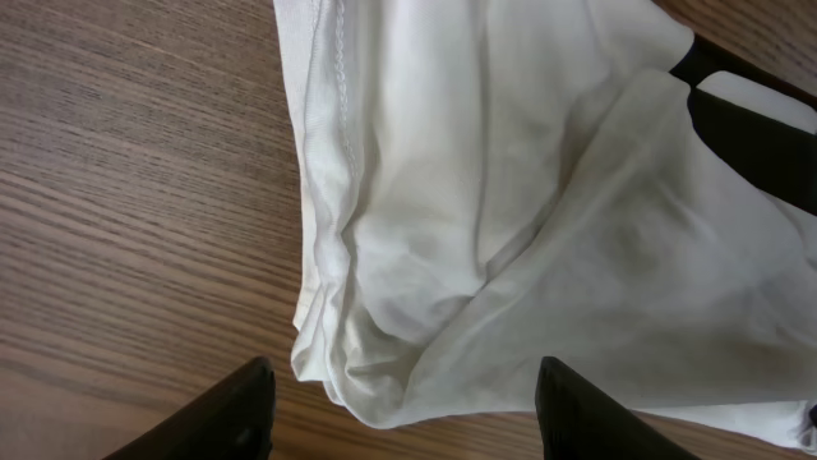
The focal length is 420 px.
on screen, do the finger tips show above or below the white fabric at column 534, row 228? The finger tips appear below the white fabric at column 534, row 228 in the picture.
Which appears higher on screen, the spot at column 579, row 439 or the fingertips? In the photo, the fingertips appear higher than the spot at column 579, row 439.
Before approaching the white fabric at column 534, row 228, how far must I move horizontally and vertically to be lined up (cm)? Shift 5 centimeters to the right and 1 centimeter up.
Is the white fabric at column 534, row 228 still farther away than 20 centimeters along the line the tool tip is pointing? no
